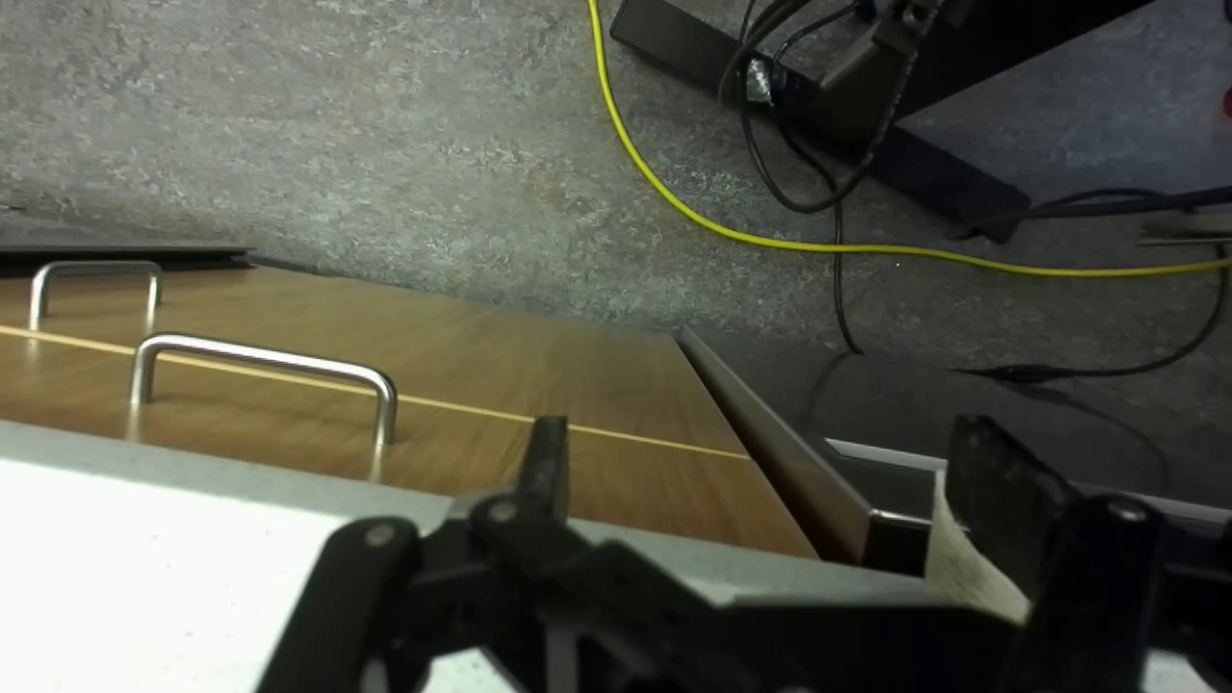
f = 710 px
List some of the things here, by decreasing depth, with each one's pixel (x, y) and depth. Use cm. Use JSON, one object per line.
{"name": "black cable", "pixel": [1026, 373], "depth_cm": 100.1}
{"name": "wooden cabinet drawer", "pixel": [433, 347], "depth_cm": 51.9}
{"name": "black metal stand", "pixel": [974, 40], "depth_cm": 50.8}
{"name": "wooden cabinet drawer", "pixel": [197, 405], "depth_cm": 29.7}

